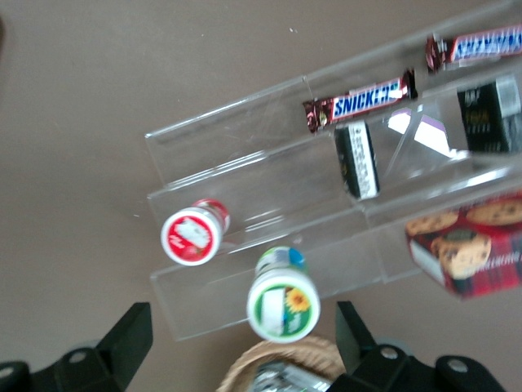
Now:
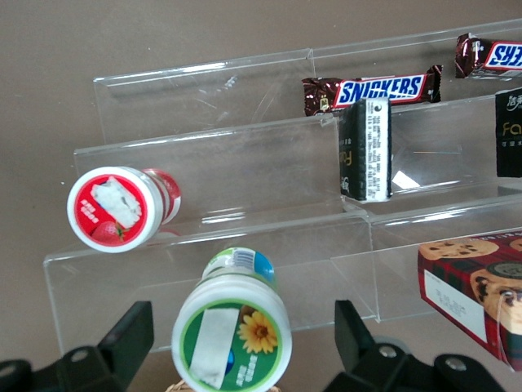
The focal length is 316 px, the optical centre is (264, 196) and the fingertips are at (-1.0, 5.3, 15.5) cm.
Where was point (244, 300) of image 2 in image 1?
[285, 283]
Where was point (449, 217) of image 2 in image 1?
[427, 199]
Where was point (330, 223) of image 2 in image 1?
[338, 218]
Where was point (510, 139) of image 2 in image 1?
[471, 127]
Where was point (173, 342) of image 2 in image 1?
[248, 316]
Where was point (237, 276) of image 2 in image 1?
[279, 269]
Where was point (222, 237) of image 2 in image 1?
[264, 241]
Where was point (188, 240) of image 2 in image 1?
[241, 247]
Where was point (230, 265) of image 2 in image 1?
[273, 261]
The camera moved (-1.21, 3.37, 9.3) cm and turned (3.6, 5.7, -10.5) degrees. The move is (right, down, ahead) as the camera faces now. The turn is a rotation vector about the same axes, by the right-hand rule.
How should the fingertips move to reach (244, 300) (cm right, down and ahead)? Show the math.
In image 1: (285, 283)
Lens distortion: small
With the camera's turn undone = (285, 283) rotated by (-3.6, -5.7, 10.5) degrees = (235, 304)
Disparity in x = 235 - 244 = -9 px, too small to triangulate
Estimated depth ≈ 14.1 cm
Right of the camera = (x - centre x) × depth / focal length = (244 - 264) × 14.1 / 316 = -0.9 cm
Down from the camera = (y - centre y) × depth / focal length = (300 - 196) × 14.1 / 316 = 4.6 cm
Offset = (right, down, depth) - fingertips = (-0.9, 4.6, 14.1) - (-1.0, 5.3, 15.5) = (0.1, -0.7, -1.4) cm
Is that point where the fingertips would close? yes
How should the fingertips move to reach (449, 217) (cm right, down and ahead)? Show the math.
In image 1: (427, 199)
Lens distortion: small
With the camera's turn undone = (427, 199) rotated by (-3.6, -5.7, 10.5) degrees = (385, 244)
Disparity in x = 385 - 449 = -64 px
Pixels from centre = 385 - 264 = 121 px
Depth = (focal length × move right - pixels from centre × move ahead) / disparity = (316 × (-1.21) - 121 × 9.3) / (-64) = (-382.36 - 1125.3) / (-64) = -1507.66 / (-64) = 23.6 cm
Right of the camera ≈ 14.0 cm
Down from the camera ≈ 1.6 cm
Offset = (right, down, depth) - fingertips = (14.0, 1.6, 23.6) - (-1.0, 5.3, 15.5) = (15.0, -3.7, 8.1) cm
Is that point where the fingertips would close? no
